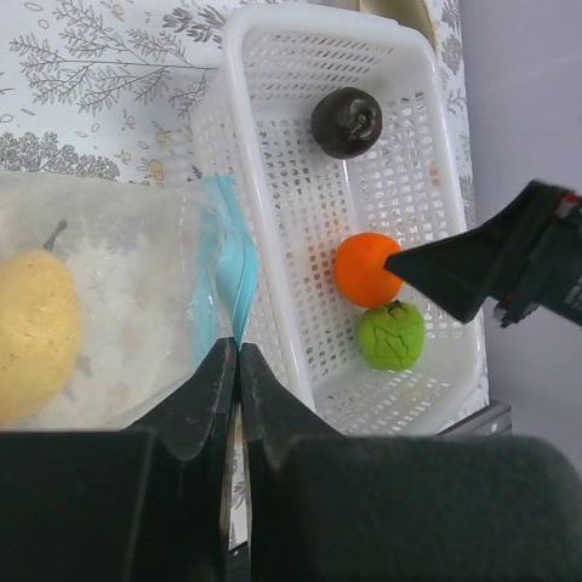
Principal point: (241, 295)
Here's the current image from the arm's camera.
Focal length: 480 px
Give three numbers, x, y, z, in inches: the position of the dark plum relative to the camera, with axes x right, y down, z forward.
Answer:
(3.7, -6.2, 16.9)
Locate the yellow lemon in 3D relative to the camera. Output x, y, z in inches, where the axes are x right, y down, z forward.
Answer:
(-4.4, 0.7, 9.0)
